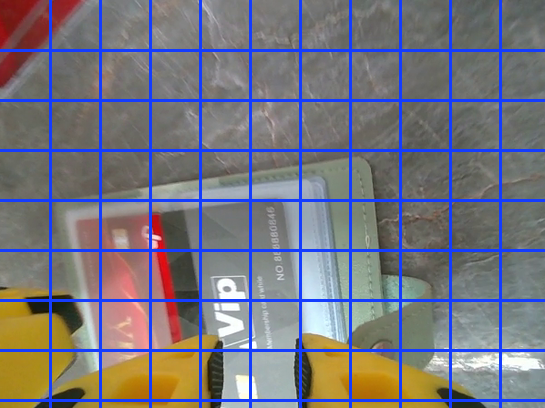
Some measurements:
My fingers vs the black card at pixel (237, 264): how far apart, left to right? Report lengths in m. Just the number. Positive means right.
-0.009
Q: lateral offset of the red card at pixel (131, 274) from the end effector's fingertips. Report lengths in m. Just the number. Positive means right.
-0.059
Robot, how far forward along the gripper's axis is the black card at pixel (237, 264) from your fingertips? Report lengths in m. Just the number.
0.051
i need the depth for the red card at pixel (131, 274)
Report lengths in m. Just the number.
0.166
